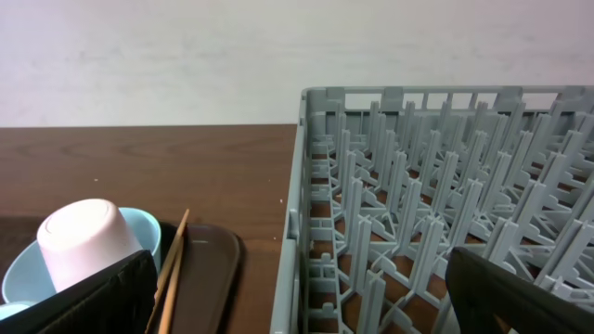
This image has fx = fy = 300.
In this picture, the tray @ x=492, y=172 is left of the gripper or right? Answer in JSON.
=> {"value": "right"}
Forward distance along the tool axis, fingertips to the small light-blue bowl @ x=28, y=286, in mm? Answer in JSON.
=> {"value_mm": 116}
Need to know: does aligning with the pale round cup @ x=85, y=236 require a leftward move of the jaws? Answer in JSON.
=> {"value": true}
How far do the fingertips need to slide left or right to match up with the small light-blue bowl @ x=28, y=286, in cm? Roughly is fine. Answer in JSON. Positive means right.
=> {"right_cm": -23}
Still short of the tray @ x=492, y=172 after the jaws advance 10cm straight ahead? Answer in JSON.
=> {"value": true}
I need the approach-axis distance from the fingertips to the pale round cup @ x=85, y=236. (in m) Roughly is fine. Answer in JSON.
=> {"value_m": 0.11}
